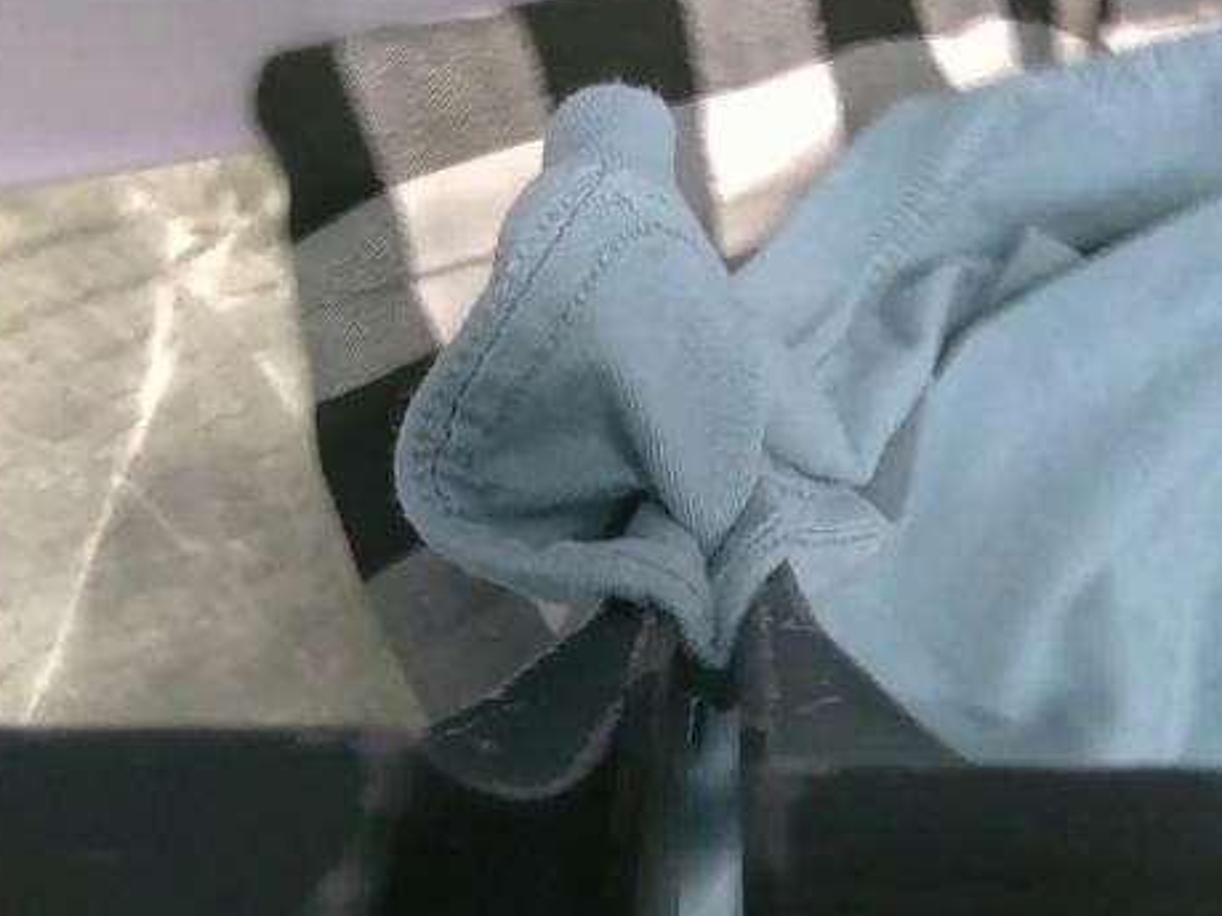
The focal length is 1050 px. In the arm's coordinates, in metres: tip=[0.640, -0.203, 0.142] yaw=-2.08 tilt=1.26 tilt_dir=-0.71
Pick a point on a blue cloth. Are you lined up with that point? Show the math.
Blue cloth: at (1050, 403)
Where the gripper would land if it went straight down: (521, 625)
Error right in the picture ≈ 0.081 m
Error up in the picture ≈ 0.043 m
Picture right, in the arm's axes = (cos(yaw), sin(yaw)) = (cos(-2.08), sin(-2.08)) = (-0.487, -0.873)
Picture up, in the arm's axes = (-sin(yaw), cos(yaw)) = (0.873, -0.487)
Move = error right × picture right + error up × picture up = 0.081 × (-0.487, -0.873) + 0.043 × (0.873, -0.487) = (-0.002, -0.092) m
New position = tip + move = (0.640, -0.203) + (-0.002, -0.092) = (0.638, -0.295) m
Distance to move = √((-0.002)² + (-0.092)²) = 0.092 m
Lined up (within 0.02 m)? 0.092 ≥ 0.02, so no
